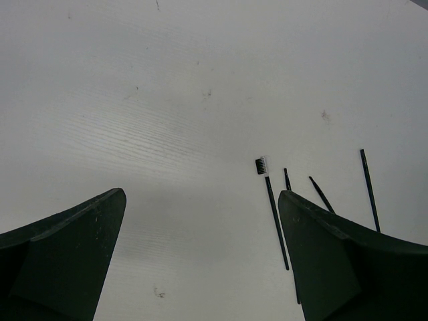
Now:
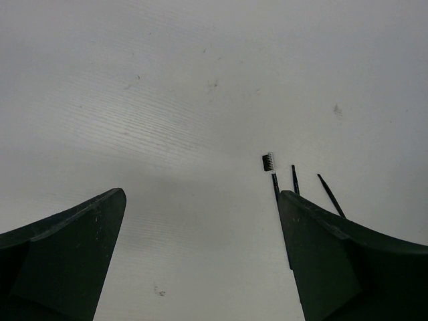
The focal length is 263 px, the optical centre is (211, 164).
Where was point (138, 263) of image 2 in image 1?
[138, 265]
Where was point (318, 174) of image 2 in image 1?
[310, 177]
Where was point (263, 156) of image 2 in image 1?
[256, 160]
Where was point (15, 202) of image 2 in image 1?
[20, 207]
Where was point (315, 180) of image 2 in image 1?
[307, 182]
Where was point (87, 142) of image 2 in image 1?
[89, 149]
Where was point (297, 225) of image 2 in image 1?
on the gripper
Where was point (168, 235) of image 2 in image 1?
[166, 237]
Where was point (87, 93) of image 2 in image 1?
[89, 103]
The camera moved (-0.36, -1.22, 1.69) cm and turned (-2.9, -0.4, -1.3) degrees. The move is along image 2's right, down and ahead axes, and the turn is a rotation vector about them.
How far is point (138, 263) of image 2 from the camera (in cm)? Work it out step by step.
Same point in image 1: (138, 265)
Lens distortion: small
Corrected for the turn = (138, 265) rotated by (2.9, 0.4, 1.3) degrees = (139, 248)
Disparity in y = 248 - 263 = -15 px
Pixels from centre = 248 - 164 = 84 px
Depth = (focal length * move down - pixels from centre * move ahead) / disparity = (263 * (-1.22) - 84 * 1.69) / (-15) = (-320.86 - 141.96) / (-15) = -462.82 / (-15) = 30.9 cm
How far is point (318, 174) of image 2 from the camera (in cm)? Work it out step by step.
Same point in image 1: (310, 177)
Lens distortion: small
Corrected for the turn = (310, 177) rotated by (2.9, 0.4, 1.3) degrees = (312, 166)
Disparity in y = 166 - 174 = -8 px, too small to triangulate
Depth ≈ 38.3 cm
